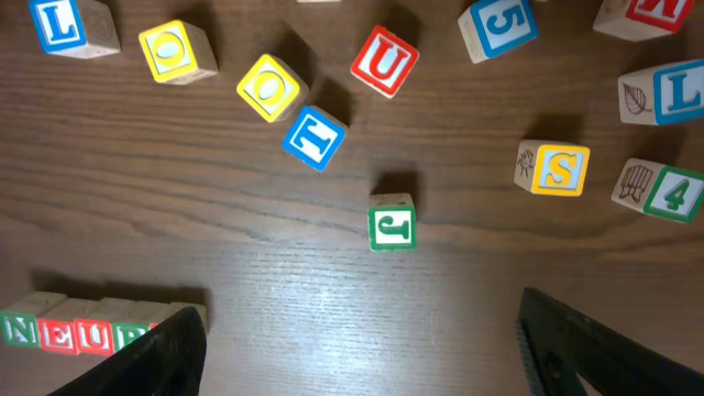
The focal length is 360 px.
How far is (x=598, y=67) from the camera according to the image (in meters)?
0.223

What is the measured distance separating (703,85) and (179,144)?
0.324 meters

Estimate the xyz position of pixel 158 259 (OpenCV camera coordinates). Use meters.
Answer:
(-0.152, 0.050, 0.284)

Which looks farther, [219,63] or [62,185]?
[62,185]

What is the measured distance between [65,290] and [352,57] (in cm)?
30.4

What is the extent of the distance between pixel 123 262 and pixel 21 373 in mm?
165

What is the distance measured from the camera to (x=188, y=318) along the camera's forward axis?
0.089 m

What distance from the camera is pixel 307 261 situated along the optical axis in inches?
10.76

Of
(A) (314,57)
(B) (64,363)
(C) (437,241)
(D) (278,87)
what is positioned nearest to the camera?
(D) (278,87)

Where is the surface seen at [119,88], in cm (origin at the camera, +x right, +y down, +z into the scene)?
(-16.3, -7.7, 25.2)

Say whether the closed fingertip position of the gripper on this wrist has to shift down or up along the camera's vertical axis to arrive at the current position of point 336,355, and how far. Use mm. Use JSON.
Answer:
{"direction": "down", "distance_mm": 96}

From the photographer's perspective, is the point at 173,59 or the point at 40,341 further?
the point at 40,341

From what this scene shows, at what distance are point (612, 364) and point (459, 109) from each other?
0.198 m

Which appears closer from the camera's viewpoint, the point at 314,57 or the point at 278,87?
the point at 278,87

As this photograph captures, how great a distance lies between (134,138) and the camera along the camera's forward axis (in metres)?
0.260

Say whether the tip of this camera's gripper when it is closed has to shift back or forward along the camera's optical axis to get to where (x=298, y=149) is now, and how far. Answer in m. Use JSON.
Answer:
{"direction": "forward", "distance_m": 0.126}

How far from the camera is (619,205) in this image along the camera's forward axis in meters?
0.243

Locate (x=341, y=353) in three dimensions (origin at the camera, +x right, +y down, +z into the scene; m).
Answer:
(-0.006, 0.129, 0.292)

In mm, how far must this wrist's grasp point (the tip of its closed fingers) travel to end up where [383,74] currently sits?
155

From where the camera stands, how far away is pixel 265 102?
21.6 cm

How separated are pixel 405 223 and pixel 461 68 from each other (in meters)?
0.107

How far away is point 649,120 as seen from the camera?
204 mm

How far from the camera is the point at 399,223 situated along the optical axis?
8.98 inches

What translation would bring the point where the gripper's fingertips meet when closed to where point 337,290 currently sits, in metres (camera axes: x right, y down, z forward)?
(-0.009, 0.039, 0.183)

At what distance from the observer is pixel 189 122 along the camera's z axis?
25.4 centimetres

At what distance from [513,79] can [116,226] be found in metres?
0.310

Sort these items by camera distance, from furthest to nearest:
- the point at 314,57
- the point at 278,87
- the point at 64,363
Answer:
the point at 64,363 > the point at 314,57 > the point at 278,87
